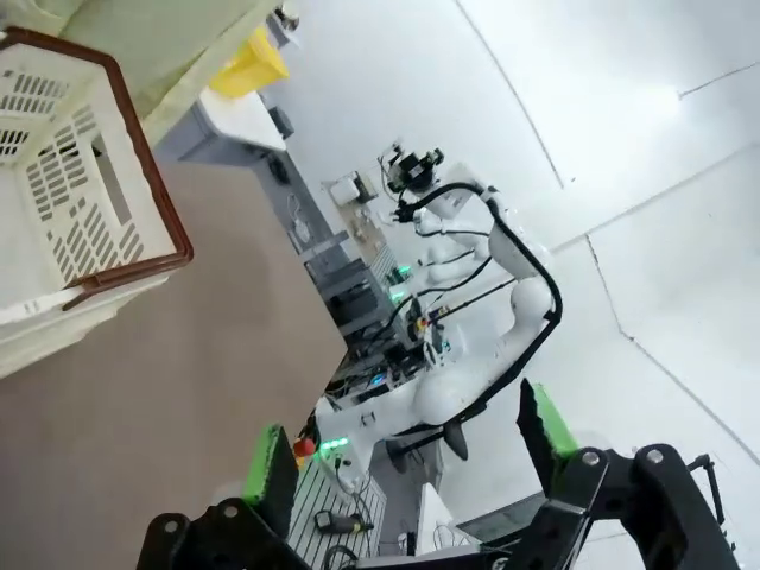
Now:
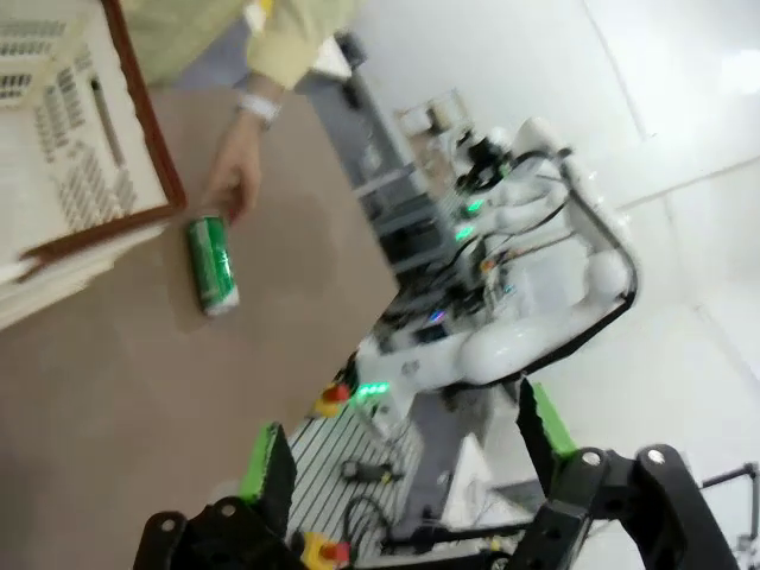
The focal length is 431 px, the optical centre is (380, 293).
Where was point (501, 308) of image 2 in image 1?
[441, 362]
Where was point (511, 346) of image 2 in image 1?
[462, 384]
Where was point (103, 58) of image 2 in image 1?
[108, 121]
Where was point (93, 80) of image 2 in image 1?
[93, 142]
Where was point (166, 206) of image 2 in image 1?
[175, 254]
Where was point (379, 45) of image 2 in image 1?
[303, 118]
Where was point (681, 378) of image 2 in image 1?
[625, 406]
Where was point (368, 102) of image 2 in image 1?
[296, 176]
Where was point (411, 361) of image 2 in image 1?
[368, 412]
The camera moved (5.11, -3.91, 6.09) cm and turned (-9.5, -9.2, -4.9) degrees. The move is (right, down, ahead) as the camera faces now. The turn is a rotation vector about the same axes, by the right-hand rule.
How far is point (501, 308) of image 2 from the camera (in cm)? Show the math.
Match in image 1: (441, 362)
Lens distortion: small
With the camera's turn undone = (441, 362) rotated by (9.5, 9.2, 4.9) degrees = (509, 299)
Shift in y = 299 − 308 = -9 px, too small to triangulate
Depth ≈ 286.9 cm
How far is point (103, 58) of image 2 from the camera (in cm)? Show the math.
Match in image 1: (108, 121)
Lens distortion: too large to triangulate
Depth ≈ 28.9 cm
